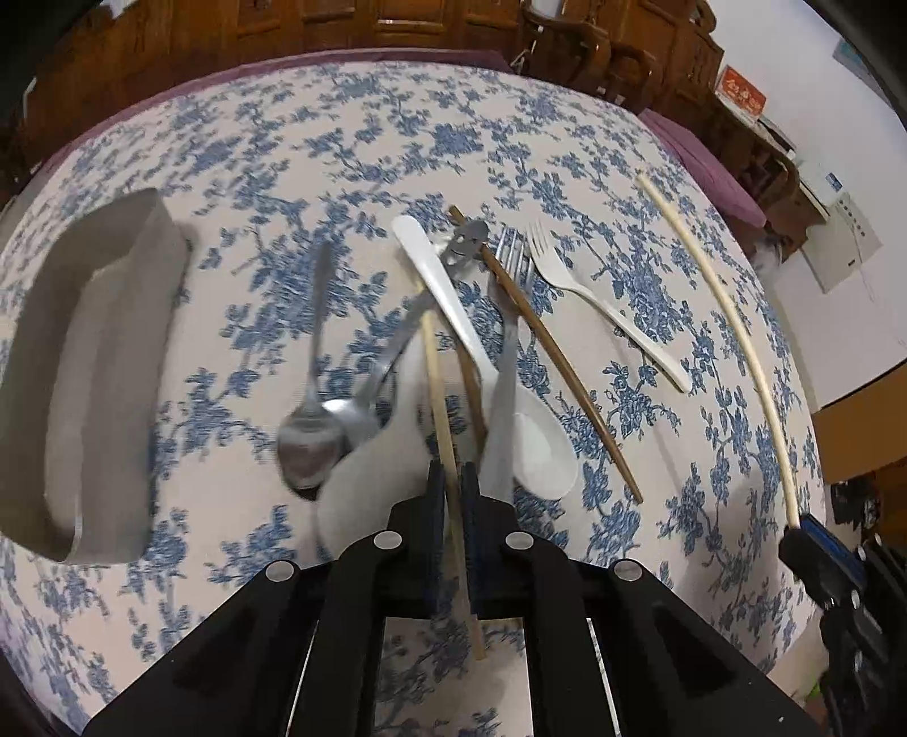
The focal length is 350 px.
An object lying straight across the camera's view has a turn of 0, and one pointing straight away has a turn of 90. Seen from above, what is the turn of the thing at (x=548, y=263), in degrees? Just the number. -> 49
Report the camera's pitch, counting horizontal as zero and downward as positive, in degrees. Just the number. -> 64
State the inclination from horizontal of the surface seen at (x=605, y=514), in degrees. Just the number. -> 0
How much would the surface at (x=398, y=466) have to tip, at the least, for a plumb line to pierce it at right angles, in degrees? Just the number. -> 6
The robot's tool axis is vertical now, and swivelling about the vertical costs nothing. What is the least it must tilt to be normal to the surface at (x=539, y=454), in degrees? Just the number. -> 1
